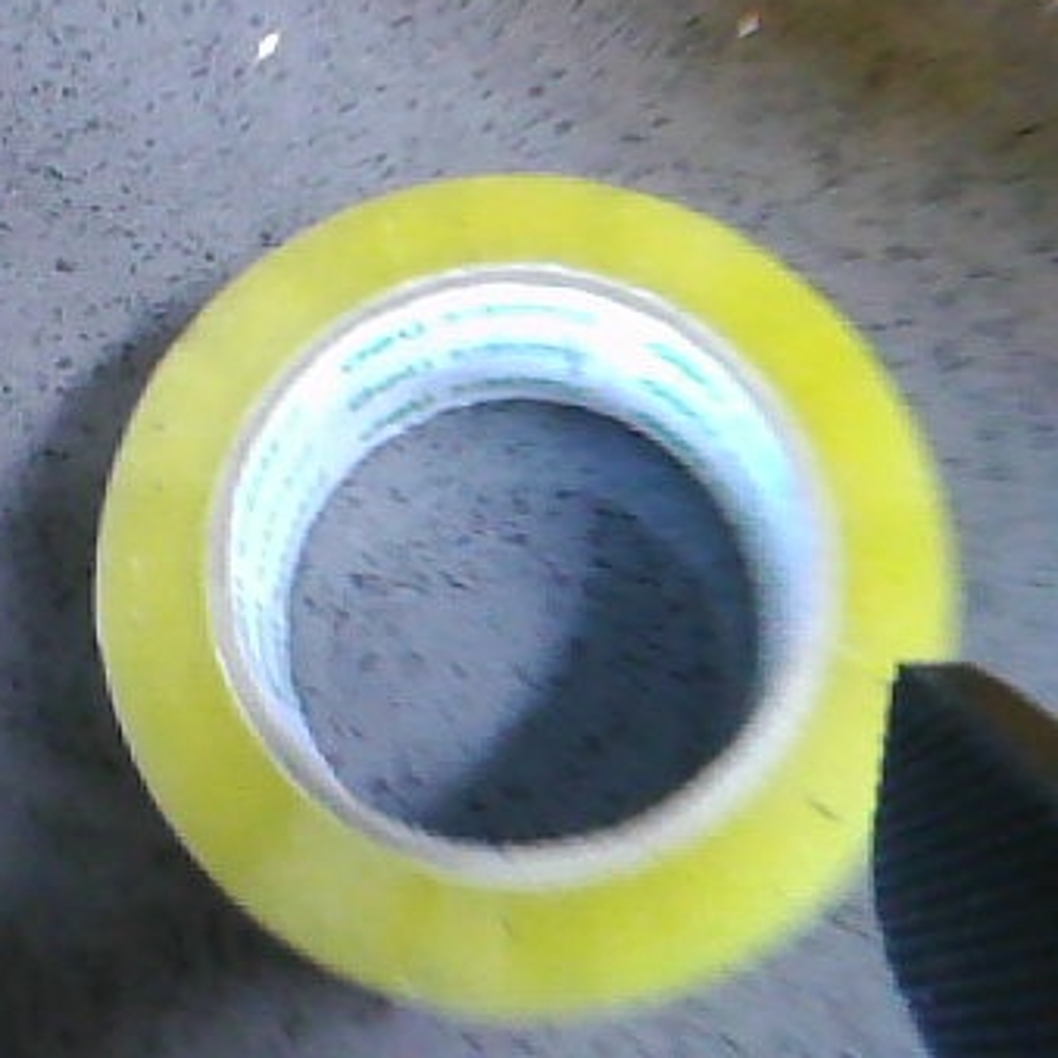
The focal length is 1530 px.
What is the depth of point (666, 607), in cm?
25.1
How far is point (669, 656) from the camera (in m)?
0.248
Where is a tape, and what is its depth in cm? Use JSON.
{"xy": [500, 288], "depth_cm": 22.6}
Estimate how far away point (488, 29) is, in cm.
29.3
